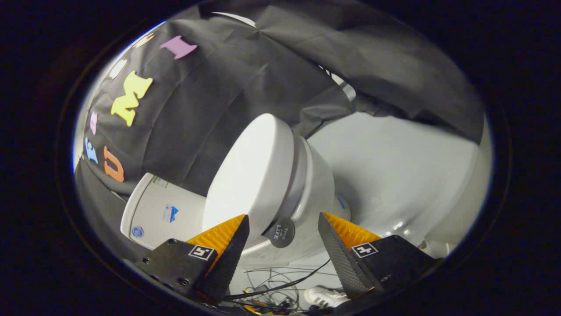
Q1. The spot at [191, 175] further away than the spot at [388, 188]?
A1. Yep

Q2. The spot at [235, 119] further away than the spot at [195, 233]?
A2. Yep

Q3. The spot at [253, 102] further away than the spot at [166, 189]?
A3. Yep

